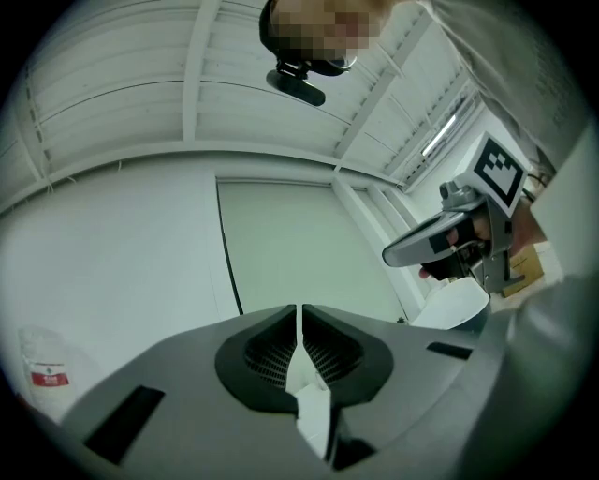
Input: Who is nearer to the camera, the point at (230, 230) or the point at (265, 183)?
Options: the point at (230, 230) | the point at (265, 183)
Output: the point at (230, 230)
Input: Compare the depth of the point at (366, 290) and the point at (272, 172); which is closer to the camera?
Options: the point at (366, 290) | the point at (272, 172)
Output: the point at (366, 290)
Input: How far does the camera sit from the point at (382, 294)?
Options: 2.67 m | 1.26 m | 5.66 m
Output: 1.26 m
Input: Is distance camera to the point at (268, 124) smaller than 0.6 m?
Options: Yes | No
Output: No
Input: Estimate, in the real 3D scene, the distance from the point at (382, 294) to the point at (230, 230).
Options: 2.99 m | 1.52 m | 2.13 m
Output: 1.52 m
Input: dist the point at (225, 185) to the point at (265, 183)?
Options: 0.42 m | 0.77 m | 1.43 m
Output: 0.42 m
